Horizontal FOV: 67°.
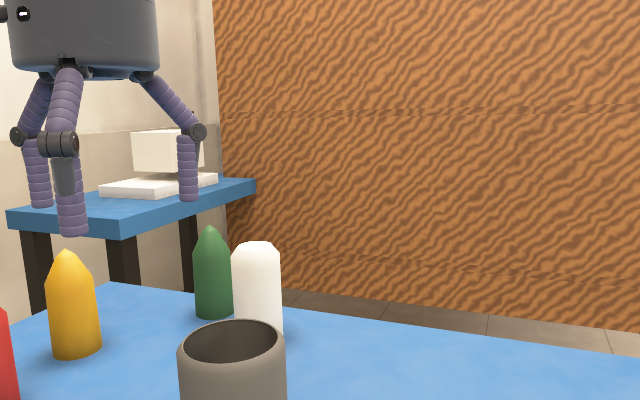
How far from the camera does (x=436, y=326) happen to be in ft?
7.557

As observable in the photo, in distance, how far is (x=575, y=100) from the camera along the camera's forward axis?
150.1 centimetres

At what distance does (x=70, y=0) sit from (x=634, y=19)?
1.609m

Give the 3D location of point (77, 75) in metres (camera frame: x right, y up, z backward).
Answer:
(-0.132, 0.068, -0.263)

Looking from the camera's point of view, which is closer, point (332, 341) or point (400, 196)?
point (332, 341)

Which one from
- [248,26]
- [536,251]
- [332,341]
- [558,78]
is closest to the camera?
[332,341]

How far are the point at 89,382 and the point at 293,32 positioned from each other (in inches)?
60.10

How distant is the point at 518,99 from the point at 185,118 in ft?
4.759

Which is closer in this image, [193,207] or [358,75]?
[193,207]

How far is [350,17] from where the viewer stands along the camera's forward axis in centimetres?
171.3

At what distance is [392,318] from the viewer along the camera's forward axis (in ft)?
7.878

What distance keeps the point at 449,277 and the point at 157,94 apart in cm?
158.3

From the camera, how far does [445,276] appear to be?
69.32 inches

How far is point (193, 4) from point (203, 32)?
0.178m

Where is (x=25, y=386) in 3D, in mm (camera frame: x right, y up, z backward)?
(-317, -201, -521)

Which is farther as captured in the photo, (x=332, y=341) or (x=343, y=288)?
(x=343, y=288)

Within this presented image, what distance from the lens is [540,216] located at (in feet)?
5.255

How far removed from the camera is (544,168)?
1570mm

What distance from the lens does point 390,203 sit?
178.7cm

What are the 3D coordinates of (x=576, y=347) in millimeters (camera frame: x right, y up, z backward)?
(1099, -632, -2075)

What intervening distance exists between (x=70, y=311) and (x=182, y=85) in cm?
255.6

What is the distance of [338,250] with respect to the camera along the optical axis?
190.3 centimetres

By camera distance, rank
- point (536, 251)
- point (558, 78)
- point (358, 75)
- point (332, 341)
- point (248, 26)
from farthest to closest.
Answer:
1. point (248, 26)
2. point (358, 75)
3. point (536, 251)
4. point (558, 78)
5. point (332, 341)
